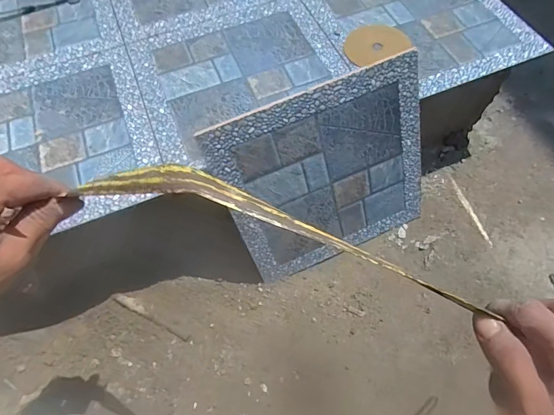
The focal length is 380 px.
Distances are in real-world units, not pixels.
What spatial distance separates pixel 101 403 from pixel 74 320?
0.128 metres

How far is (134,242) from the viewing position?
639 millimetres

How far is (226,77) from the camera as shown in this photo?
1.893 feet

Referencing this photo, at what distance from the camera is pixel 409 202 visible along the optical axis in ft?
2.051

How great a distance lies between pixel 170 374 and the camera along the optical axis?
0.576 meters

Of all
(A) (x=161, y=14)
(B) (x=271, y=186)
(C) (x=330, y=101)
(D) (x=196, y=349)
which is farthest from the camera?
(A) (x=161, y=14)

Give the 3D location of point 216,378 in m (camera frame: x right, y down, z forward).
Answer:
(-0.088, 0.252, 0.573)

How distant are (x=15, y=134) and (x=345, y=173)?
460mm

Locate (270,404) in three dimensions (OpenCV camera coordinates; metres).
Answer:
(-0.009, 0.286, 0.558)

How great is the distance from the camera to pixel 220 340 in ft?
1.945

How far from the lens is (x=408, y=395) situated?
546 millimetres

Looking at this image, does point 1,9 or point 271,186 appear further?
point 1,9

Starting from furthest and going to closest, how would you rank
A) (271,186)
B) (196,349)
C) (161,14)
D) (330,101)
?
(161,14), (196,349), (271,186), (330,101)

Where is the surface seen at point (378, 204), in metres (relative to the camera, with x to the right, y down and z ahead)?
(0.163, -0.005, 0.604)

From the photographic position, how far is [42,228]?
282mm

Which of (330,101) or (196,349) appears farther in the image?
(196,349)

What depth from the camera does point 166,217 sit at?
65.8cm

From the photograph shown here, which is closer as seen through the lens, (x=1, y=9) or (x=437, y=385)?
(x=437, y=385)

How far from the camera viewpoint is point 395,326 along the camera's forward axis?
587 mm

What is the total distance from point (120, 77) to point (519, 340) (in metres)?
0.597

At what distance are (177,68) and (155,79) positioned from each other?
0.119 feet

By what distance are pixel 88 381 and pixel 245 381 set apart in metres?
0.226

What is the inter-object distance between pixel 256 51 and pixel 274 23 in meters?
0.072
